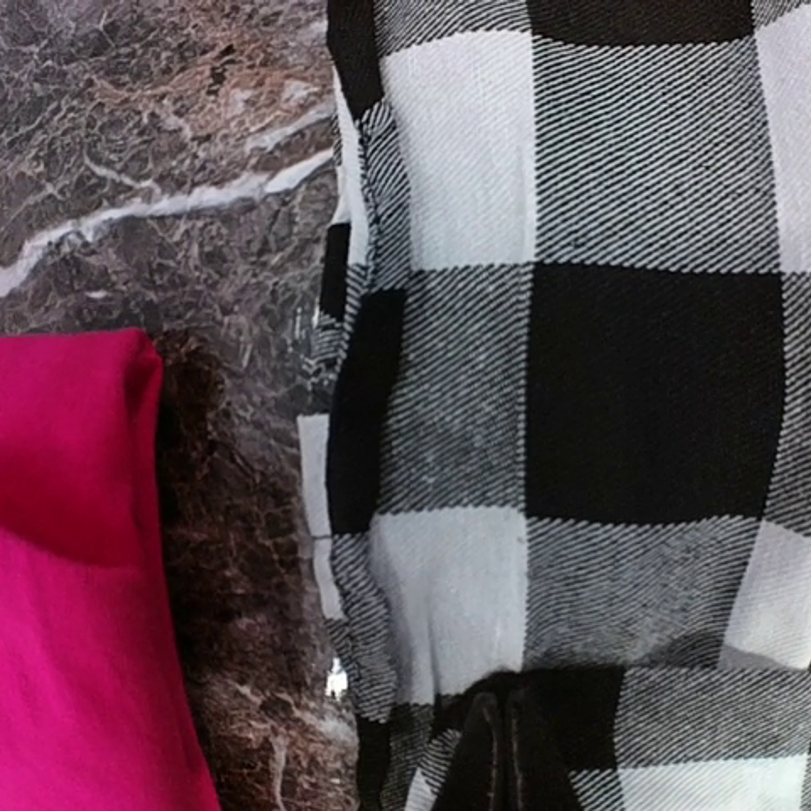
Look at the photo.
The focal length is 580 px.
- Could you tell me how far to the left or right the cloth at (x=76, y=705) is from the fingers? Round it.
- Left: 7cm.
